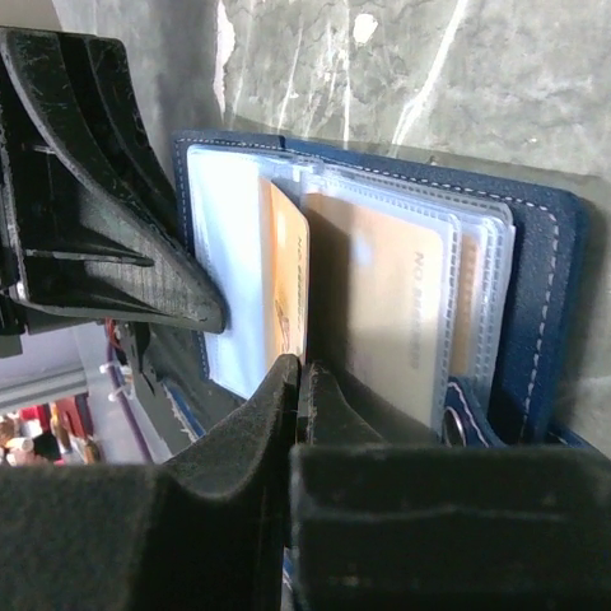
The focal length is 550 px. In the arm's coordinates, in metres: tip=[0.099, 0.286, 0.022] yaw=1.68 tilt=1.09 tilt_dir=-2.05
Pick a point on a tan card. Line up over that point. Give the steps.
Tan card: pixel (376, 261)
Spot straight below the gripper: (354, 358)
Error right in the picture ≈ 0.017 m
Error up in the picture ≈ 0.033 m
Picture right, in the arm's axes = (cos(yaw), sin(yaw)) = (cos(1.68), sin(1.68)) = (-0.109, 0.994)
Picture up, in the arm's axes = (-sin(yaw), cos(yaw)) = (-0.994, -0.109)
Move = error right × picture right + error up × picture up = 0.017 × (-0.109, 0.994) + 0.033 × (-0.994, -0.109) = (-0.035, 0.013) m
Target = tip + move = (0.099, 0.286) + (-0.035, 0.013) = (0.064, 0.299) m
Length of the move = √((-0.035)² + 0.013²) = 0.037 m
Lined up to begin with (within 0.02 m)? 0.037 ≥ 0.02, so no
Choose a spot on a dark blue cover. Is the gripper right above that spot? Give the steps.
Dark blue cover: pixel (549, 209)
Spot straight below the gripper: (354, 358)
Error right in the picture ≈ 0.059 m
Error up in the picture ≈ 0.052 m
Picture right, in the arm's axes = (cos(yaw), sin(yaw)) = (cos(1.68), sin(1.68)) = (-0.109, 0.994)
Picture up, in the arm's axes = (-sin(yaw), cos(yaw)) = (-0.994, -0.109)
Move = error right × picture right + error up × picture up = 0.059 × (-0.109, 0.994) + 0.052 × (-0.994, -0.109) = (-0.058, 0.053) m
Target = tip + move = (0.099, 0.286) + (-0.058, 0.053) = (0.041, 0.339) m
Length of the move = √((-0.058)² + 0.053²) = 0.079 m
Lined up (within 0.02 m)? 0.079 ≥ 0.02, so no
